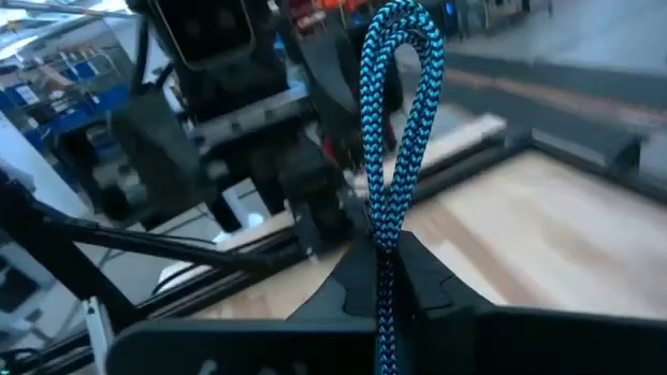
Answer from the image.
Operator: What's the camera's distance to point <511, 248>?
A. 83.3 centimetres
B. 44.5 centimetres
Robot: B
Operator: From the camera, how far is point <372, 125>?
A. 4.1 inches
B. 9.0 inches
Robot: A
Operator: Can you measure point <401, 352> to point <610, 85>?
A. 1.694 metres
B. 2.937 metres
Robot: B
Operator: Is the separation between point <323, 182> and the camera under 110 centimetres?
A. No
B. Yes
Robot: B
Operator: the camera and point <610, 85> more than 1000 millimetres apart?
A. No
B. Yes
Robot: B
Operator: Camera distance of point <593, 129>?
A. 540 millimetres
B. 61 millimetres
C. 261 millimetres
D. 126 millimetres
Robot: A
